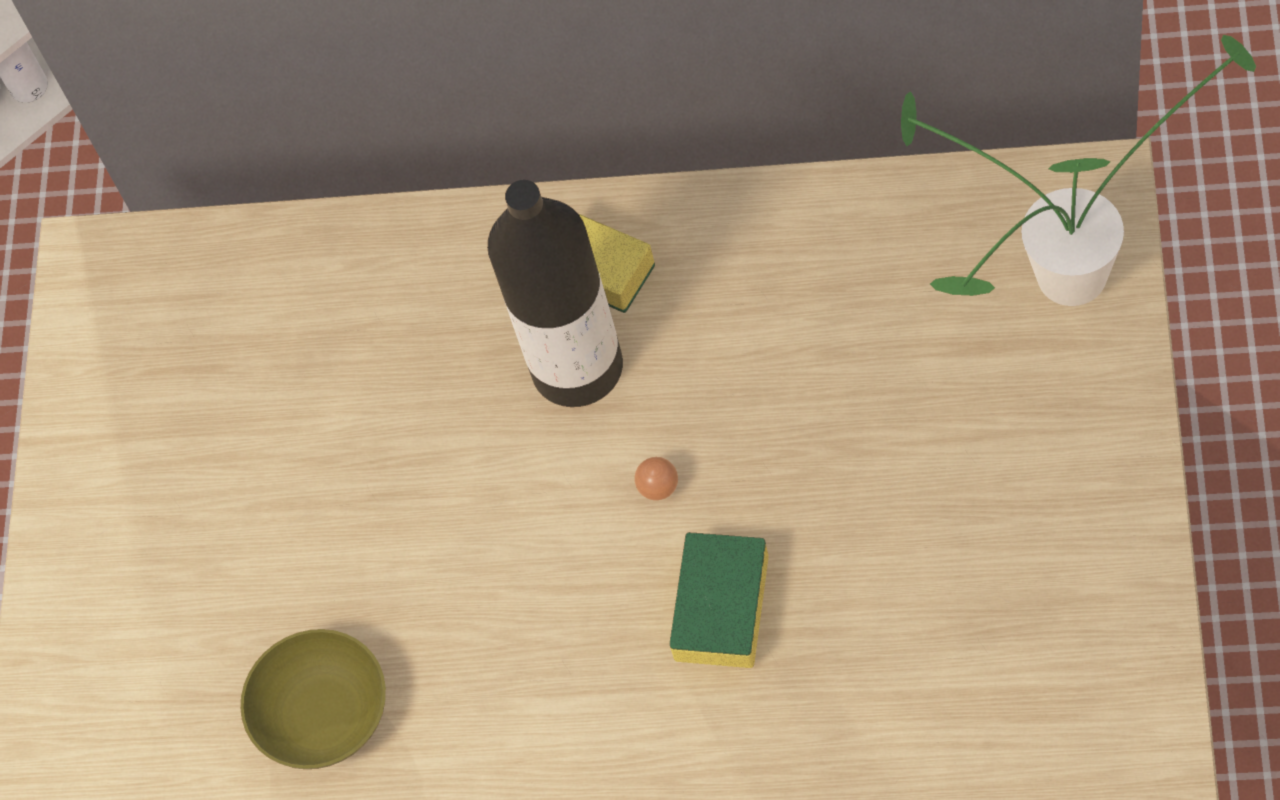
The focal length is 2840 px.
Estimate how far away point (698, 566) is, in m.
2.52
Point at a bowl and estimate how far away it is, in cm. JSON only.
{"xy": [313, 699], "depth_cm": 254.4}
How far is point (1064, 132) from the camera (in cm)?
303.2
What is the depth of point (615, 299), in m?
2.67
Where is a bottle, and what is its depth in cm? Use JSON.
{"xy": [555, 297], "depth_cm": 246.5}
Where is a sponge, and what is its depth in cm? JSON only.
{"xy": [719, 600], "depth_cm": 250.1}
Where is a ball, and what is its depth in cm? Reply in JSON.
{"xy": [656, 478], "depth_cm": 256.2}
